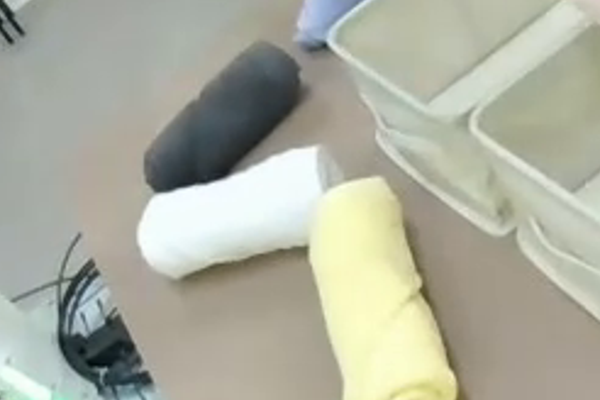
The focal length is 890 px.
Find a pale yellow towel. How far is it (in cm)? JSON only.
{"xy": [398, 386], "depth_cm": 62.6}
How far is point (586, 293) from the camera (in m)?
0.67
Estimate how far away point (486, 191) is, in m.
0.73
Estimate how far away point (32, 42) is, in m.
3.58
